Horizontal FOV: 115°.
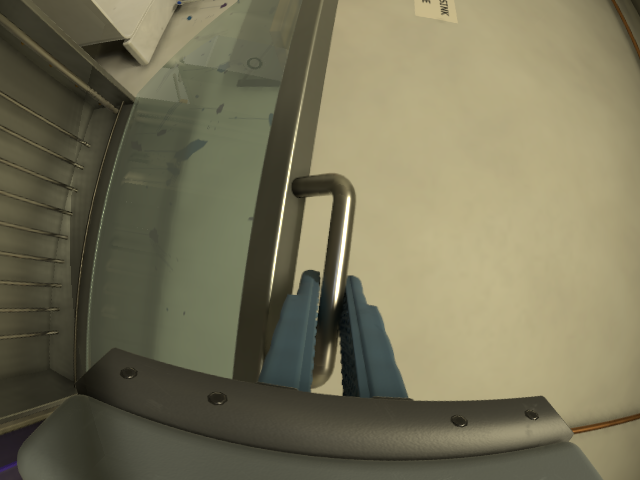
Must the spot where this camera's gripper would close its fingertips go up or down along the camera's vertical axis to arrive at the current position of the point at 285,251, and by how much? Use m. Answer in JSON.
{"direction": "up", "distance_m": 0.025}

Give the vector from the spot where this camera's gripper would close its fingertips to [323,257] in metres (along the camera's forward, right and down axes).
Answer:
(0.405, 0.001, 0.001)

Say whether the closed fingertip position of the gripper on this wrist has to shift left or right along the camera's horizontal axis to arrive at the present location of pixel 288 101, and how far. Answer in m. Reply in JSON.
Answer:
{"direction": "left", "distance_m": 0.030}

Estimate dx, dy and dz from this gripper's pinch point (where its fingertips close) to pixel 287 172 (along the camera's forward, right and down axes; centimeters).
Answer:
(0.1, -2.8, -7.7)

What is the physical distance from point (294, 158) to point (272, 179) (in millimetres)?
21

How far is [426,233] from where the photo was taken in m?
0.60

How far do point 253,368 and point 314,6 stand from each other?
298 mm

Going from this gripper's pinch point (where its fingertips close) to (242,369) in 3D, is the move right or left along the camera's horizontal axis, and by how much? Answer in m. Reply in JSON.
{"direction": "left", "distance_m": 0.059}

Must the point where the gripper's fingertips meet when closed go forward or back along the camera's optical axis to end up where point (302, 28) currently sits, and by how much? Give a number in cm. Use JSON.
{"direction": "forward", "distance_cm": 2.8}

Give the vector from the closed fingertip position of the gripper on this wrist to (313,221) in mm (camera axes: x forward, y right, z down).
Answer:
(416, -19, -69)

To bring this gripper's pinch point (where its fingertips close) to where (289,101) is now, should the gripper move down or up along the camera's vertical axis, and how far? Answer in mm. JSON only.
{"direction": "up", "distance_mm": 136}

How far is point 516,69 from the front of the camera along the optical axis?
24.97 inches

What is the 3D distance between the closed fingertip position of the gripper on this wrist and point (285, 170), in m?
0.08

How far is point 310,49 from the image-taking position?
8.69 inches

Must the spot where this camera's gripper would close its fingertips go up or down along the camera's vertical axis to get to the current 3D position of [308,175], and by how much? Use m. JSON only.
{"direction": "up", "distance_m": 0.078}

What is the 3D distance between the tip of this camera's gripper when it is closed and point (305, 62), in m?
0.17

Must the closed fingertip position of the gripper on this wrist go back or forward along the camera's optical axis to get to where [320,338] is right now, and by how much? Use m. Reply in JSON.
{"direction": "back", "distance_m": 0.035}

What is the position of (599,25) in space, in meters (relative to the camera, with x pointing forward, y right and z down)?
(0.638, 1.012, -0.777)

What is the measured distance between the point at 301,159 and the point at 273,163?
20 mm

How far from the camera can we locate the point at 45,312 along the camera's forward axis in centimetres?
57.7
